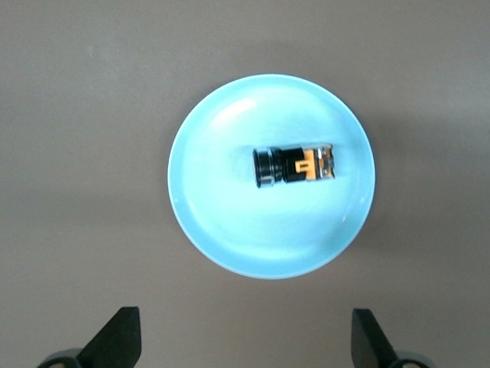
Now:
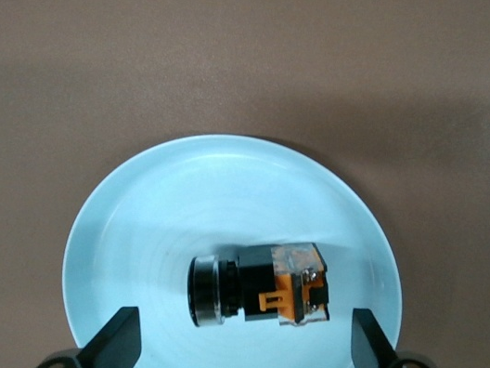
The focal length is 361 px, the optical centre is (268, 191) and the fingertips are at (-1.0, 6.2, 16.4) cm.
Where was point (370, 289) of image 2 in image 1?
[355, 167]
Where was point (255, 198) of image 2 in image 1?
[285, 116]
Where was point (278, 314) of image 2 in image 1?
[306, 175]
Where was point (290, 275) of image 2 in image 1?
[312, 150]
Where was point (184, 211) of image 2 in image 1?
[241, 127]
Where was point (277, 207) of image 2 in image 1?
[299, 121]
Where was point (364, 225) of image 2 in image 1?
[350, 127]
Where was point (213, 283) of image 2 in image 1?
[269, 161]
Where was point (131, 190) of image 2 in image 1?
[210, 114]
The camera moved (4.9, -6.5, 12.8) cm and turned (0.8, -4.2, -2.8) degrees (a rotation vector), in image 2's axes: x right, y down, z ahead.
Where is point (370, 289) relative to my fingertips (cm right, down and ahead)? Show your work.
Match in image 1: (355, 167)
Lens distortion: small
With the camera's turn undone = (355, 167) rotated by (-0.8, 4.2, 2.8) degrees = (384, 177)
Parallax in y = 177 - 289 = -112 px
Pixels from centre = 177 - 191 = -14 px
Depth = (focal length · move down - pixels from centre · move ahead) / parallax = (361 · (-6.5) - (-14) · 12.8) / (-112) = (-2346.5 - (-179.2)) / (-112) = -2167.3 / (-112) = 19.4 cm
Right of the camera = (x - centre x) · depth / focal length = (370 - 268) · 19.4 / 361 = 5.5 cm
Down from the camera = (y - centre y) · depth / focal length = (289 - 191) · 19.4 / 361 = 5.3 cm
From the fingertips = (right, down, depth) - fingertips = (5.5, 5.3, 19.4) - (-1.0, 6.2, 16.4) = (6.5, -0.9, 3.0) cm
Is that point where the fingertips would close? no
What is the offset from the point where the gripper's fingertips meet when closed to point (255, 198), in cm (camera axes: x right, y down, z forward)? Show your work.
Match in image 1: (285, 116)
Lens distortion: small
With the camera's turn undone = (285, 116) rotated by (-0.8, 4.2, 2.8) degrees = (315, 122)
Parallax in y = 122 - 198 = -76 px
Pixels from centre = 122 - 191 = -69 px
Depth = (focal length · move down - pixels from centre · move ahead) / parallax = (361 · (-6.5) - (-69) · 12.8) / (-76) = (-2346.5 - (-883.2)) / (-76) = -1463.3 / (-76) = 19.3 cm
Right of the camera = (x - centre x) · depth / focal length = (255 - 268) · 19.3 / 361 = -0.7 cm
Down from the camera = (y - centre y) · depth / focal length = (198 - 191) · 19.3 / 361 = 0.4 cm
From the fingertips = (right, down, depth) - fingertips = (-0.7, 0.4, 19.3) - (-1.0, 6.2, 16.4) = (0.3, -5.8, 2.9) cm
Is that point where the fingertips would close? no
